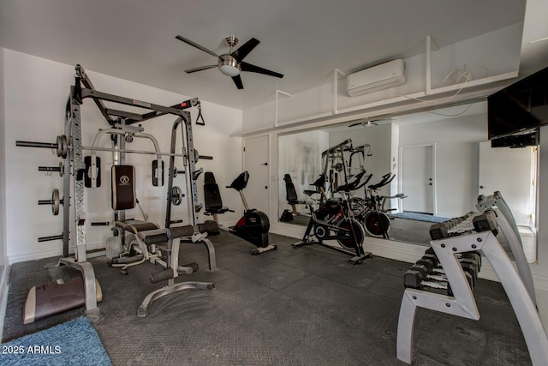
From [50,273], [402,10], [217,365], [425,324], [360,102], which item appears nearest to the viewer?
[217,365]

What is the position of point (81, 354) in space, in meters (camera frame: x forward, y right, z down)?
(1.55, -1.27, 1.13)

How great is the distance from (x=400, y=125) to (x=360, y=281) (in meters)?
2.79

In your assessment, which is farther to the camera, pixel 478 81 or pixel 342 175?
pixel 342 175

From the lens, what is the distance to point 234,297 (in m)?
2.34

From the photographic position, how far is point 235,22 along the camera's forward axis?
2.57m

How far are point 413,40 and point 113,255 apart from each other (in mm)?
4751

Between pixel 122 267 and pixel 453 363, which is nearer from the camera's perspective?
pixel 453 363

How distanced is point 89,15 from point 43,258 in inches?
129

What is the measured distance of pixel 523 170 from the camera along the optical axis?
2.83m

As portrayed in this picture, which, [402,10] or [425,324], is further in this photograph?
[402,10]

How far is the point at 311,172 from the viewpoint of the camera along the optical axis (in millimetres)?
5254

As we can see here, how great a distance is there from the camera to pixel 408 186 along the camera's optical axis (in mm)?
4168

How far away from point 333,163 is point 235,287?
10.4ft

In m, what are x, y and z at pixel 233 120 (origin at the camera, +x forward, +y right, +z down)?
(5.79, -1.00, -1.54)

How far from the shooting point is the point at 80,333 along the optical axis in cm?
176

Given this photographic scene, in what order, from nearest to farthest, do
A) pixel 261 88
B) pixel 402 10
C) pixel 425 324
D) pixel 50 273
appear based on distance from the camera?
pixel 425 324 < pixel 402 10 < pixel 50 273 < pixel 261 88

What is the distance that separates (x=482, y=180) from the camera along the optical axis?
3.41 meters

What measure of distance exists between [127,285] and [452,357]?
299 cm

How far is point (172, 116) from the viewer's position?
4699 millimetres

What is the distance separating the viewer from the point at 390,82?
10.8ft

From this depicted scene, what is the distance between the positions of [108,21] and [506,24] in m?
4.36

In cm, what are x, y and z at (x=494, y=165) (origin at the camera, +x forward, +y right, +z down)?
(324, 305, -24)
